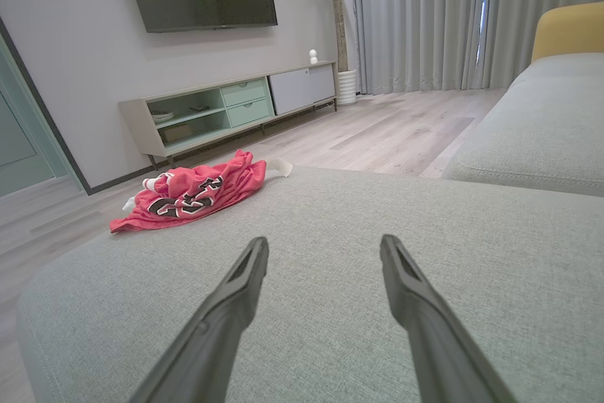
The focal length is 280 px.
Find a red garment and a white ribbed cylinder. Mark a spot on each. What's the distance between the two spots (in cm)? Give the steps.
Red garment: at (188, 193), depth ~ 39.2 cm
White ribbed cylinder: at (348, 76), depth ~ 312.9 cm
Difference in the image plane ~ 169.1 cm
Depth difference = 312.9 - 39.2 = 273.7 cm
Distance = sqrt(difference in the image plane**2 + depth difference**2) = sqrt(169.1**2 + 273.7**2) = 321.7 cm
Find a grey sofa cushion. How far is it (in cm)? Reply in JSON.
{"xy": [578, 134], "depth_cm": 50.4}
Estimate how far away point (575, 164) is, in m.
0.446
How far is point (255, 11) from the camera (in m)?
2.310
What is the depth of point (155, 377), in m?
0.056
